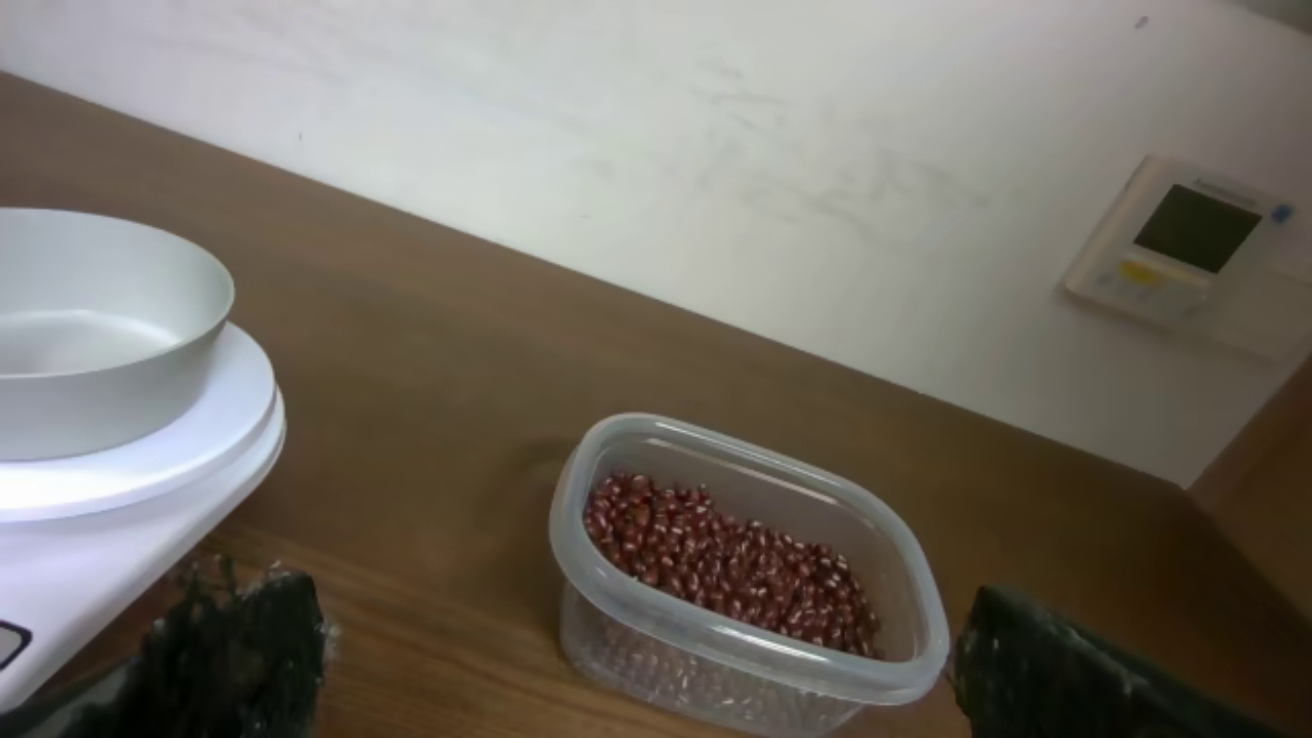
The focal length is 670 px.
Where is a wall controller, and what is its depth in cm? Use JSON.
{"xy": [1192, 263], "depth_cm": 55.5}
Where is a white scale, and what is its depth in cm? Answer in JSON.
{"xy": [111, 511], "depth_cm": 24.0}
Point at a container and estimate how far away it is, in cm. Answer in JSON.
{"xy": [115, 294], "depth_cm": 29.3}
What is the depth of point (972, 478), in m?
0.53
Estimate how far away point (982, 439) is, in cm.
60.3
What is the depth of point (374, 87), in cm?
56.6
